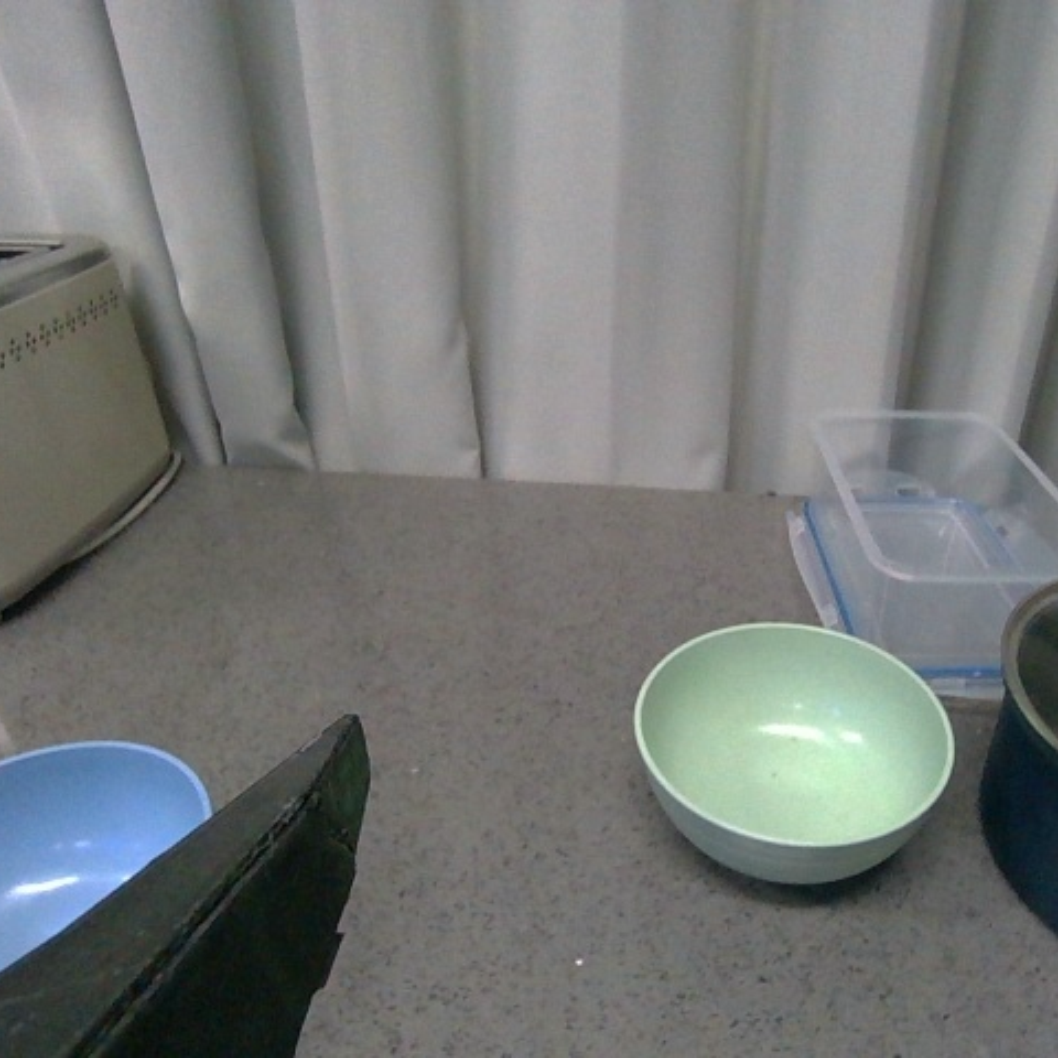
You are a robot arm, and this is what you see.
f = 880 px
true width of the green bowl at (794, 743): 13.0 centimetres
